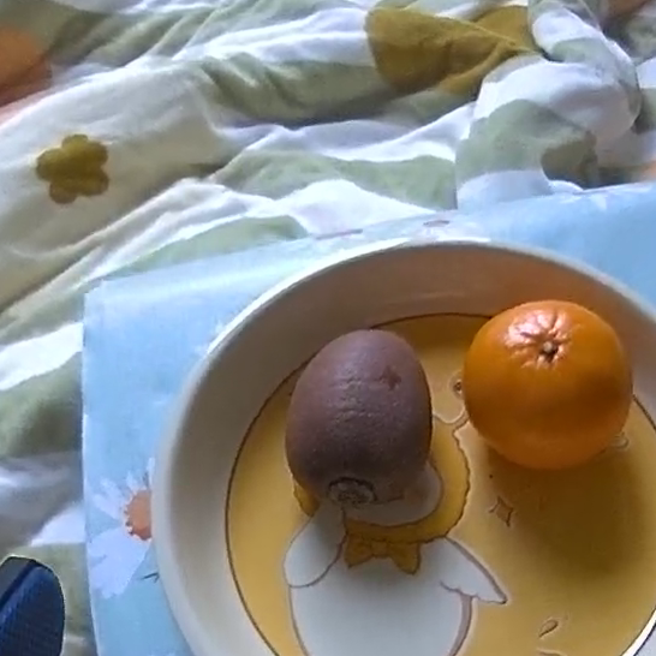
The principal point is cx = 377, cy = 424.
### Please provide the camera-relative position of the brown kiwi as an (x, y, z) triple in centimeters, using the convention x forward, y left, z up.
(23.5, 0.6, -2.4)

